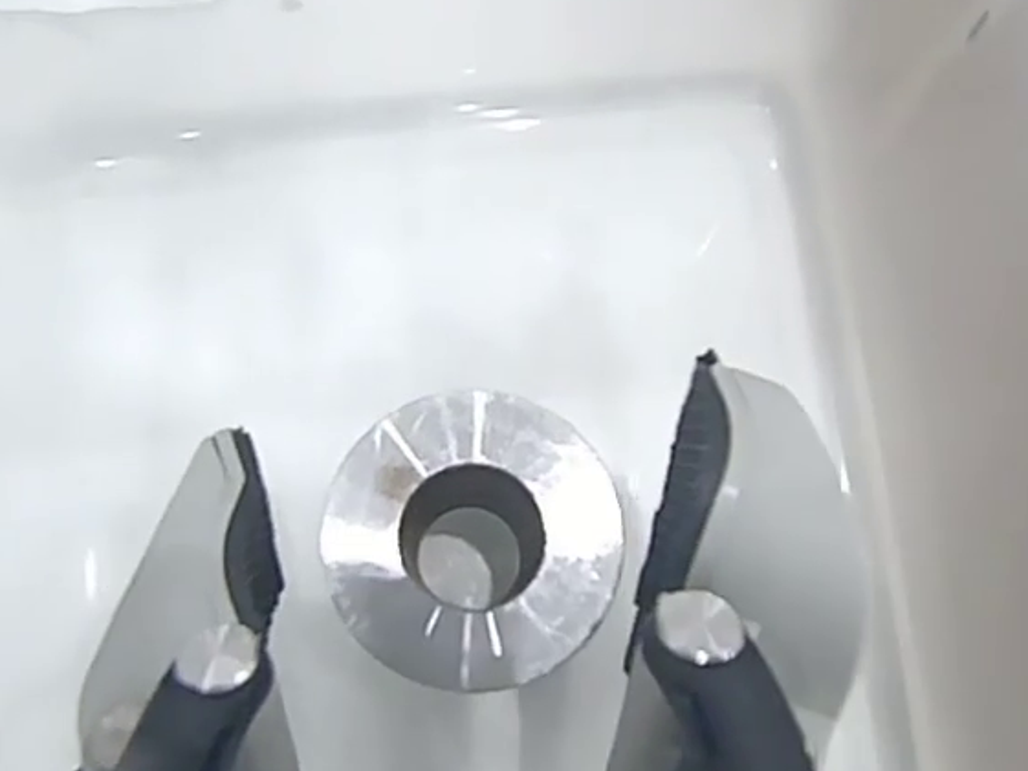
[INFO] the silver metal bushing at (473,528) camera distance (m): 0.119
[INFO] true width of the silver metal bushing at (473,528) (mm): 38
